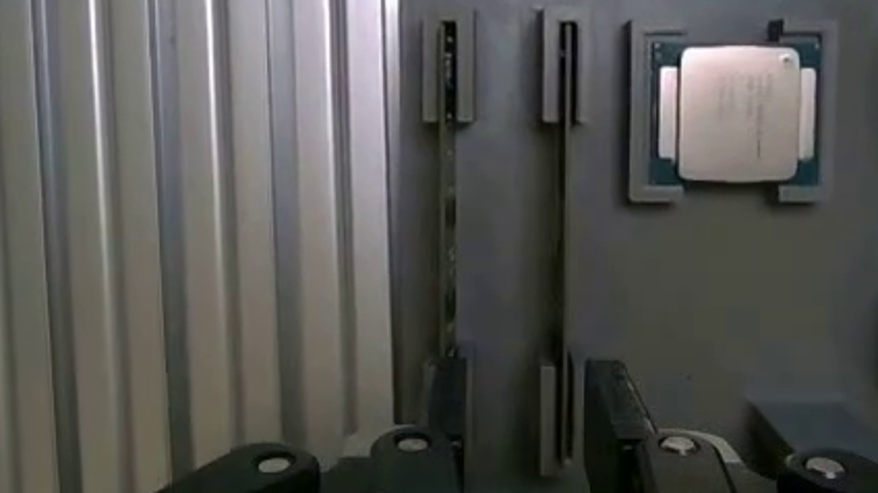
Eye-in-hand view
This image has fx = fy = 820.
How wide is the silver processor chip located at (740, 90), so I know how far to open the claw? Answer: Around 3.9 cm.
